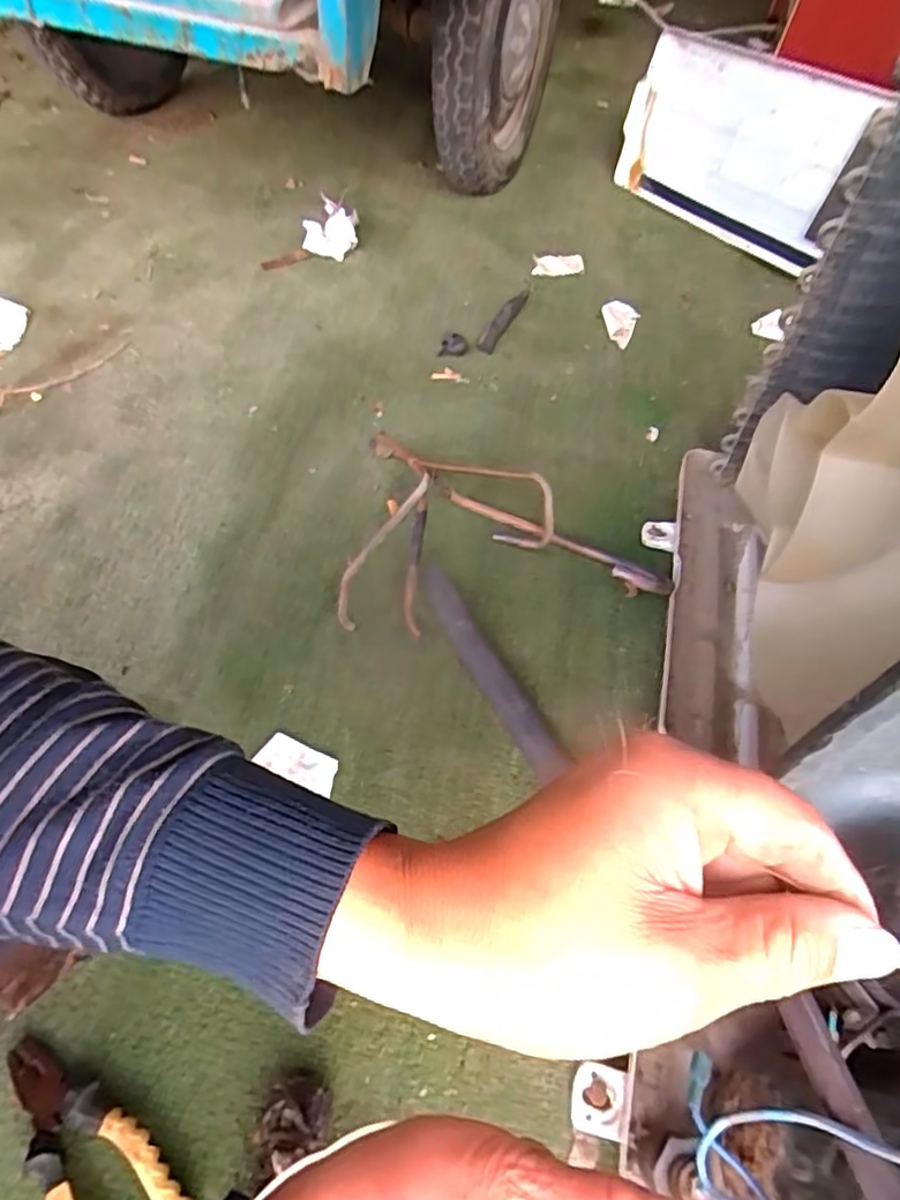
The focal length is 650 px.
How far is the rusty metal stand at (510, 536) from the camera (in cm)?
71.7
